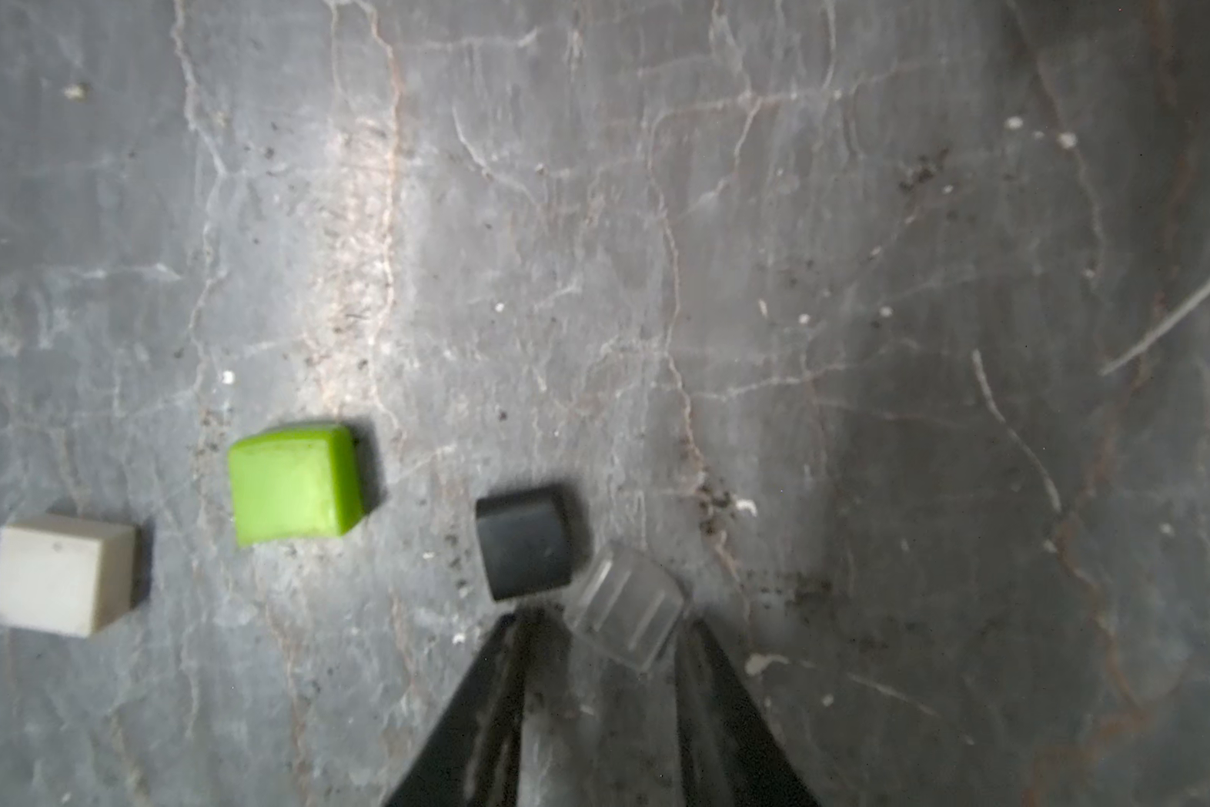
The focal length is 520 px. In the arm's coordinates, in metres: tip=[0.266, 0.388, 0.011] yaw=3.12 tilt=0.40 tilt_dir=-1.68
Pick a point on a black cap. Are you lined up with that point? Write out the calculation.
Black cap: at (526, 543)
Going straight down, the gripper lands at: (614, 634)
Offset right in the image ≈ -0.016 m
Offset up in the image ≈ 0.019 m
Image right, in the arm's axes = (cos(yaw), sin(yaw)) = (cos(3.12), sin(3.12)) = (-1.000, 0.022)
Image up, in the arm's axes = (-sin(yaw), cos(yaw)) = (-0.022, -1.000)
Move = offset right · image right + offset up · image up = -0.016 · (-1.000, 0.022) + 0.019 · (-0.022, -1.000) = (0.016, -0.019) m
New position = tip + move = (0.266, 0.388) + (0.016, -0.019) = (0.282, 0.369) m
Distance to move = √(0.016² + (-0.019)²) = 0.025 m
Lined up (within 0.02 m)? 0.025 ≥ 0.02, so no
